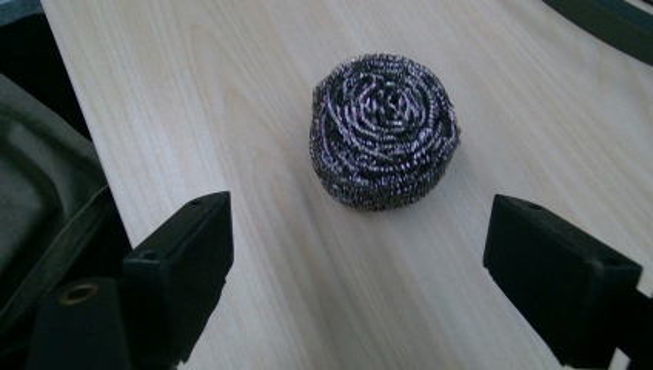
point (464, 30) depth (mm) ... 176
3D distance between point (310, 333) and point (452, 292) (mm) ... 64
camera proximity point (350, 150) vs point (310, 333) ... point (350, 150)
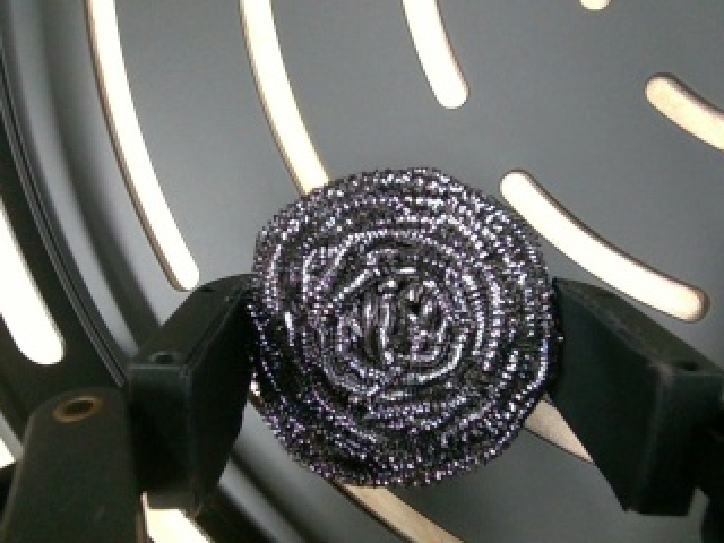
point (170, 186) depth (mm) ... 127
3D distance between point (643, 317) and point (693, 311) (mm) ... 57
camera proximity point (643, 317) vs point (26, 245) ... point (643, 317)
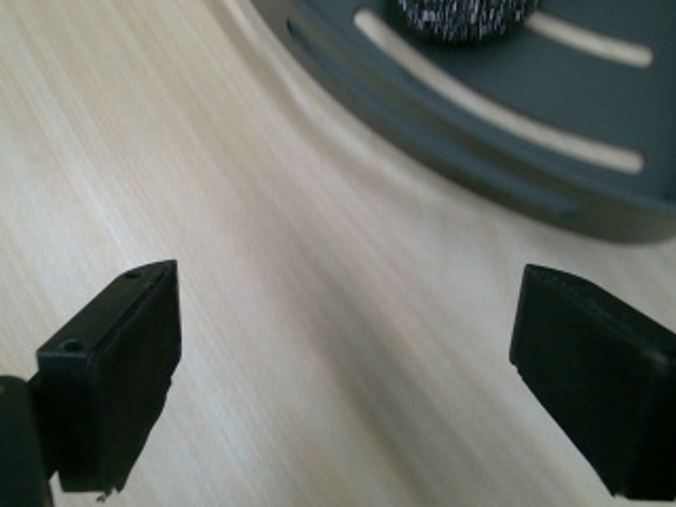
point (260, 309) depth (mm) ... 165
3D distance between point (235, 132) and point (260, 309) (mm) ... 68
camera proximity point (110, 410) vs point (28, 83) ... point (110, 410)
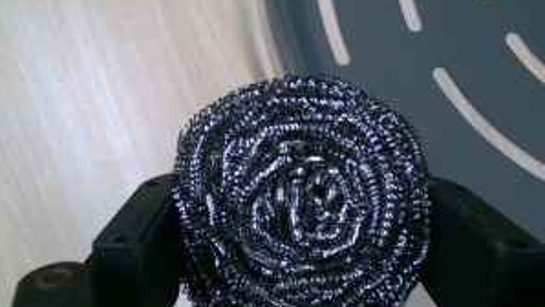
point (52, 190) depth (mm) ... 202
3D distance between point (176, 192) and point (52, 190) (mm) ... 151
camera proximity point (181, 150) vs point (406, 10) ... point (181, 150)
